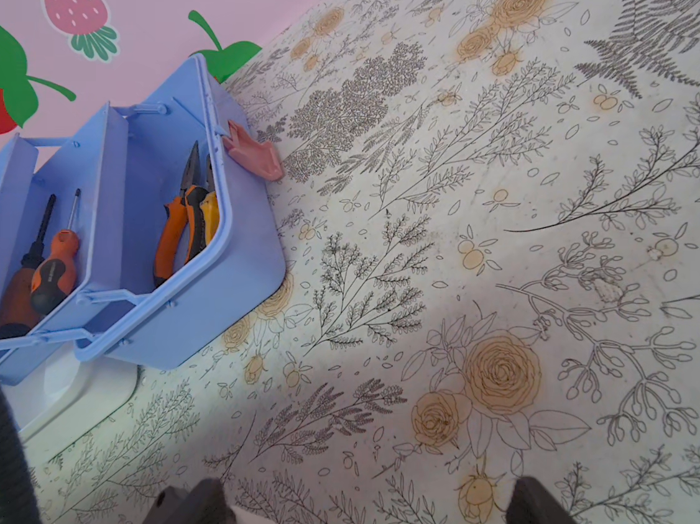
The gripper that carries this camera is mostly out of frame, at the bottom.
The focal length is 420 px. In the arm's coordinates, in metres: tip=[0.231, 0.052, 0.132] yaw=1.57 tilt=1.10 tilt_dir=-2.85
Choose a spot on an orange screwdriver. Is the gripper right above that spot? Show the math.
Orange screwdriver: at (53, 284)
Spot straight below the gripper: (504, 521)
Error right in the picture ~ -0.281 m
Error up in the picture ~ 0.148 m
Picture right, in the arm's axes = (cos(yaw), sin(yaw)) = (cos(1.57), sin(1.57)) = (0.001, 1.000)
Picture up, in the arm's axes = (-sin(yaw), cos(yaw)) = (-1.000, 0.001)
Move = error right * picture right + error up * picture up = -0.281 * (0.001, 1.000) + 0.148 * (-1.000, 0.001) = (-0.148, -0.281) m
New position = tip + move = (0.231, 0.052) + (-0.148, -0.281) = (0.083, -0.229) m
Length of the move = sqrt((-0.148)**2 + (-0.281)**2) = 0.318 m
Lined up (within 0.02 m)? 0.318 >= 0.02, so no
